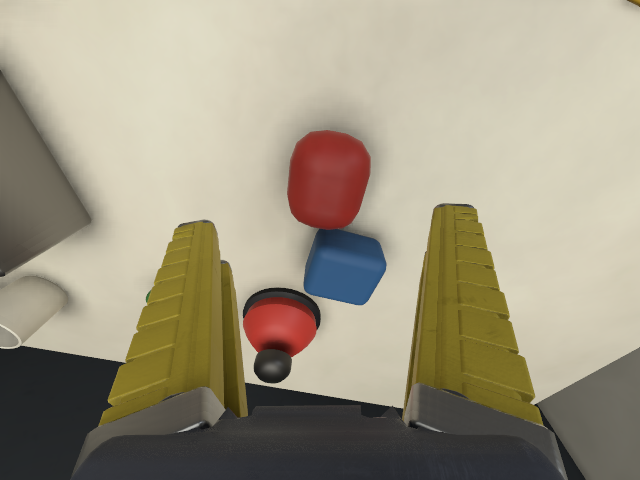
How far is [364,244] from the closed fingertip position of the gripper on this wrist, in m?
0.189

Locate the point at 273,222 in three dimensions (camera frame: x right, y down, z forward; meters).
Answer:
(-0.068, -0.026, 0.350)

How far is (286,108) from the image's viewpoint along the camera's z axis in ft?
0.875

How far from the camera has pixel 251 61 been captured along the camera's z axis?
244mm

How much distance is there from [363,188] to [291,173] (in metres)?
0.078

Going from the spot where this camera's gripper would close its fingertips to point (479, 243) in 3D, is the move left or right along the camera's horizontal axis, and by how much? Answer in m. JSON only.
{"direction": "right", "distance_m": 0.062}

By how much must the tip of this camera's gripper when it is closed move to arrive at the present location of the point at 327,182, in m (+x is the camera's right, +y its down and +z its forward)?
(0.006, -0.058, 0.089)

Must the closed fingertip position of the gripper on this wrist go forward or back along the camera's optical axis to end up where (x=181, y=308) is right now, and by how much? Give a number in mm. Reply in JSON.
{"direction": "back", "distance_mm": 66}

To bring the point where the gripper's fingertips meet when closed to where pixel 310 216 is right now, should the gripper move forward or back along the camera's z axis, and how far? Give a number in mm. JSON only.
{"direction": "forward", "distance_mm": 114}

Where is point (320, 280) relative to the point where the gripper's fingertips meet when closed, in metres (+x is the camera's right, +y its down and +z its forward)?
(-0.001, 0.053, 0.170)

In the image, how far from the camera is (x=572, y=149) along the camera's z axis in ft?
0.926

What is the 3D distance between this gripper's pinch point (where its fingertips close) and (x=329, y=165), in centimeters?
11.0

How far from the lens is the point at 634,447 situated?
3.969 feet

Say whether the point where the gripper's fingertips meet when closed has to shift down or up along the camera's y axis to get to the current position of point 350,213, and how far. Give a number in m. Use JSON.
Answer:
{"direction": "up", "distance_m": 0.031}

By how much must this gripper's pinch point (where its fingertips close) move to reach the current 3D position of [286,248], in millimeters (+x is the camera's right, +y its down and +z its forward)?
(-55, 12, 229)

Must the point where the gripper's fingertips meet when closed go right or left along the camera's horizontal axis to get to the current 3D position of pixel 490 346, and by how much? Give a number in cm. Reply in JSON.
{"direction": "right", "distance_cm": 4.2}

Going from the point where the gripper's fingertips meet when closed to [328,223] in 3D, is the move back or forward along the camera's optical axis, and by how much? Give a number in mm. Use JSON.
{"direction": "forward", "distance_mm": 119}

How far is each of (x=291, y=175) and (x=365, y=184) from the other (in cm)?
7.9

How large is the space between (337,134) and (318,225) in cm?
9.8

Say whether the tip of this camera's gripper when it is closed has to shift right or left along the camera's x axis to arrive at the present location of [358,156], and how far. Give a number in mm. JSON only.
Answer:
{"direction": "right", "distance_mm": 36}
